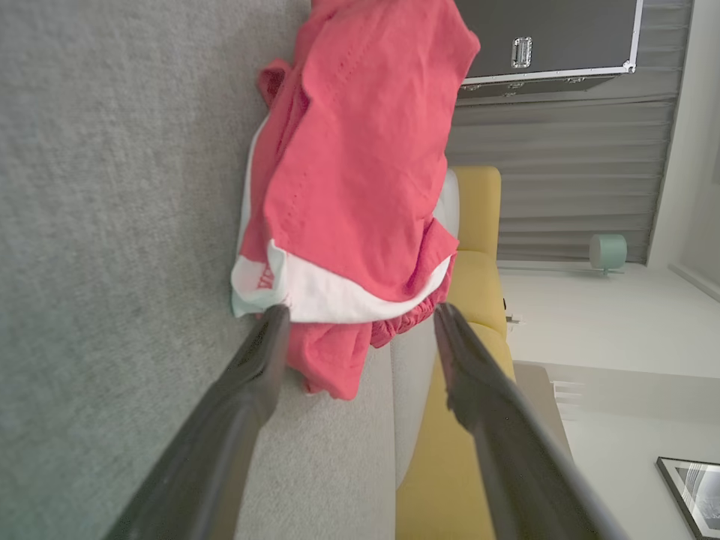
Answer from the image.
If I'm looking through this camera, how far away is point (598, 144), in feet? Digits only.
10.3
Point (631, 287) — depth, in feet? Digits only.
9.4
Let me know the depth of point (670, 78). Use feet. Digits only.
9.4
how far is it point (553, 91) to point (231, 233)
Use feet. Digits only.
11.2
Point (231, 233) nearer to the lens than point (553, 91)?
Yes
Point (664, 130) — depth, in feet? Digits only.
9.8
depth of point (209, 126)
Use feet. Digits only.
0.4
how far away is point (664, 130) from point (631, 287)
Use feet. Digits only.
4.5
